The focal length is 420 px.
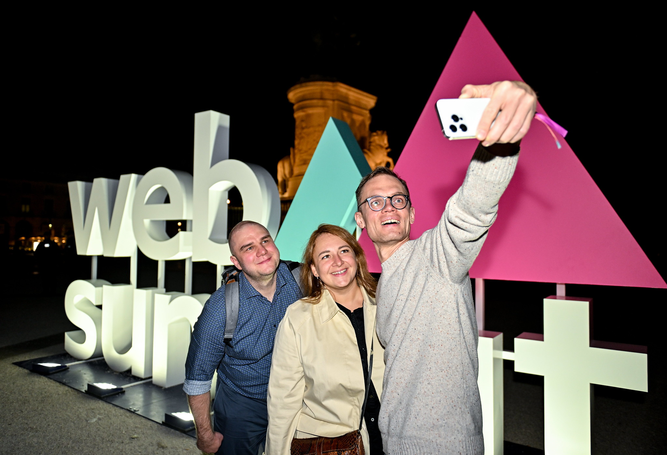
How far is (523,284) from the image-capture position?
57.7 ft

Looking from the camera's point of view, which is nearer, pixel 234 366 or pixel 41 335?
pixel 234 366

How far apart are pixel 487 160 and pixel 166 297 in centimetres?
469

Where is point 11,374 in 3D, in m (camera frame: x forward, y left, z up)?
(5.75, 4.39, -2.00)

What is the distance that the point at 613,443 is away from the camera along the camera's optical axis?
397cm

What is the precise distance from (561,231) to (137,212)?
4.89m

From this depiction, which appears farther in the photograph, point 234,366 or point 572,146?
point 572,146

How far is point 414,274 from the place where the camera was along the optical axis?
1.64 meters

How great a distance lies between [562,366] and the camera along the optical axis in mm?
2939

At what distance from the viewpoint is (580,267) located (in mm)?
2908

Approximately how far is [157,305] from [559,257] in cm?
446

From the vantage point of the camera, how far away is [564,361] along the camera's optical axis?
2934mm

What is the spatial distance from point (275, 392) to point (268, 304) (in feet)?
2.45

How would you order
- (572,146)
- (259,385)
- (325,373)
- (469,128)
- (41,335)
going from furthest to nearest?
(572,146) > (41,335) > (259,385) > (325,373) > (469,128)

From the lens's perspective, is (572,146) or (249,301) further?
(572,146)

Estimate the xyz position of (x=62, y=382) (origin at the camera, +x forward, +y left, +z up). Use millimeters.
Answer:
(5363, 3444, -1971)

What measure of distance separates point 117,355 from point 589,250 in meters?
5.68

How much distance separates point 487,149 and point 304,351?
132cm

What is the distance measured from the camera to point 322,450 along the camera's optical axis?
78.8 inches

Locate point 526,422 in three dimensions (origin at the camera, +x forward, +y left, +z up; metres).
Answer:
(4.50, -2.05, -2.08)

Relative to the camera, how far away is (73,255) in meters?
20.1

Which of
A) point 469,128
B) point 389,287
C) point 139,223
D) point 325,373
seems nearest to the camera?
point 469,128

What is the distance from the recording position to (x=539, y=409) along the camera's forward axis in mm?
4840
